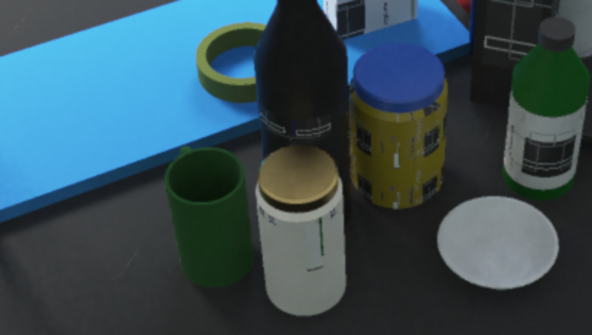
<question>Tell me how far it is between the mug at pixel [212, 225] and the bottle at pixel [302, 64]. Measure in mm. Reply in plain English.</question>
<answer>Around 156 millimetres.</answer>
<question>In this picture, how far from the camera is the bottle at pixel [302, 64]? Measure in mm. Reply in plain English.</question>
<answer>About 931 millimetres from the camera.</answer>
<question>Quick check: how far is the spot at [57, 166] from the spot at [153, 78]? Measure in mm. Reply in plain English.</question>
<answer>Around 143 millimetres.</answer>
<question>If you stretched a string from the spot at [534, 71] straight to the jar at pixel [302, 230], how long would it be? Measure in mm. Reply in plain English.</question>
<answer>Roughly 247 millimetres in a straight line.</answer>
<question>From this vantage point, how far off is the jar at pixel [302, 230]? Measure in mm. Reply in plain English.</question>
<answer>The jar at pixel [302, 230] sits about 929 millimetres away.</answer>
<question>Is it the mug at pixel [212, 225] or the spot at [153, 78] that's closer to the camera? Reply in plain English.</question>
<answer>Looks like the mug at pixel [212, 225].</answer>
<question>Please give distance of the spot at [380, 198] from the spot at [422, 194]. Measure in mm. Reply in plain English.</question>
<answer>Best guess: 38 millimetres.</answer>
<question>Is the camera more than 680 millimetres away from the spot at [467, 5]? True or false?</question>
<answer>True</answer>
